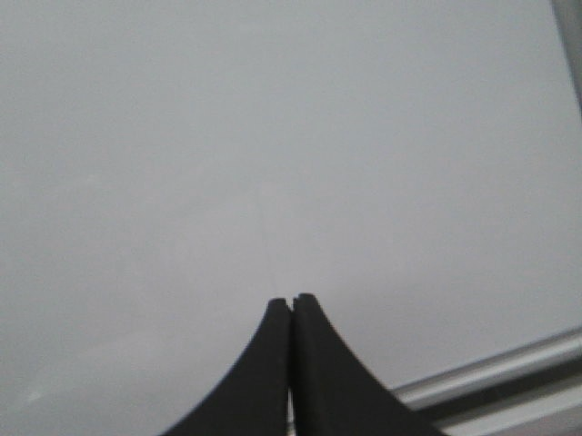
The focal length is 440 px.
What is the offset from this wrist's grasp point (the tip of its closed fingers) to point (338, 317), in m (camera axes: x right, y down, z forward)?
(0.027, 0.036, 0.161)

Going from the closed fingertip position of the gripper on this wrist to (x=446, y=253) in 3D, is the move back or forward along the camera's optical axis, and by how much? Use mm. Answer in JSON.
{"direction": "forward", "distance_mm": 154}

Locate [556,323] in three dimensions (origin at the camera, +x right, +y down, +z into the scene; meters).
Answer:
(0.165, 0.073, 0.283)

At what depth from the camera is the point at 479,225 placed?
270 millimetres

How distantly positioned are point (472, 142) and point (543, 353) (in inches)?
5.89

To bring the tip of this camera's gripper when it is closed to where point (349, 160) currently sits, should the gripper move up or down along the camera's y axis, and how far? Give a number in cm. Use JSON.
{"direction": "up", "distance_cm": 6.0}

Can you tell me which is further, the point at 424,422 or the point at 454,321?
the point at 454,321

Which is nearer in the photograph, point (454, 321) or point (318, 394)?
point (318, 394)

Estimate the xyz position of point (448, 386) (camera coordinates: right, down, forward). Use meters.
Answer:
(0.101, 0.116, 0.293)

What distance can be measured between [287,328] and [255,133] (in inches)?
6.80

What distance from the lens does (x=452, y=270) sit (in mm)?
273

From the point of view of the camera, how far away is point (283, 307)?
106 mm

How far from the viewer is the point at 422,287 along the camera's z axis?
0.274 m

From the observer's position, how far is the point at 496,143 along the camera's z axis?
0.855 ft

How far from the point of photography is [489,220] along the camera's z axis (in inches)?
10.63

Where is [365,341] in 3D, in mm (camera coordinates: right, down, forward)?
(45, 85, 285)

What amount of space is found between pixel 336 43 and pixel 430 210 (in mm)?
111

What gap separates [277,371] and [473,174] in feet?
0.721

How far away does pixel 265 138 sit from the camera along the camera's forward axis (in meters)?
0.252

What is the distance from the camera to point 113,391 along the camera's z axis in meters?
0.287

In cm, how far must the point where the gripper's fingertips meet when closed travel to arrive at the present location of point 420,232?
17.1

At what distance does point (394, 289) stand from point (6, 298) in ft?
0.761

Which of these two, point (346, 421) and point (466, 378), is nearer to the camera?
point (346, 421)

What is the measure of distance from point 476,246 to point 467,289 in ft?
0.089

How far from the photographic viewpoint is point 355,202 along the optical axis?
0.264 metres
